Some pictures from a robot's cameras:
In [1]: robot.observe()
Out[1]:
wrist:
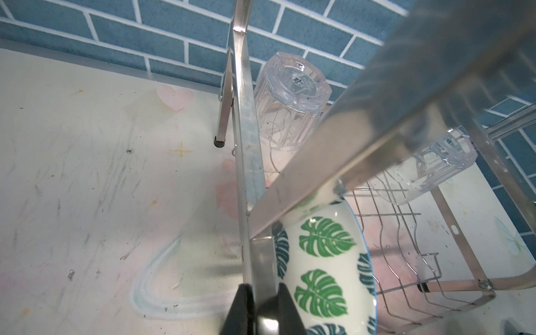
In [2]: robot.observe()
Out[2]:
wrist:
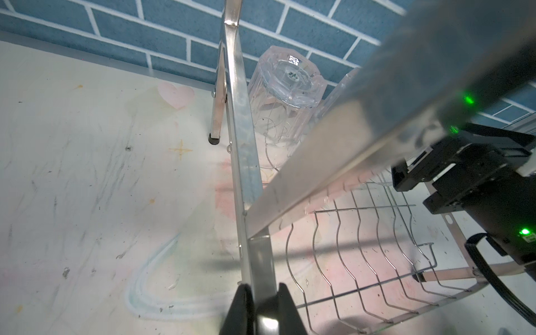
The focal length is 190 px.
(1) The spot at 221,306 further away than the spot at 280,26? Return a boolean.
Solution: False
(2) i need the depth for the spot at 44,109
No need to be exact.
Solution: 22 centimetres
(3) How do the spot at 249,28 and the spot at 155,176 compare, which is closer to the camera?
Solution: The spot at 155,176
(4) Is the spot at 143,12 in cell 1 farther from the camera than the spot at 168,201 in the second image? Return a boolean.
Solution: True
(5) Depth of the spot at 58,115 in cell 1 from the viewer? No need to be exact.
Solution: 23 centimetres
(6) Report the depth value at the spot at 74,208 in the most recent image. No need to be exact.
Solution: 19 centimetres
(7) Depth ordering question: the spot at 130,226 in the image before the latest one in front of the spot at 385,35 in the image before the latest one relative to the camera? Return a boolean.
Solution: True
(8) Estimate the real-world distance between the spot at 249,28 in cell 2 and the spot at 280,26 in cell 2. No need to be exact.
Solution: 4 centimetres
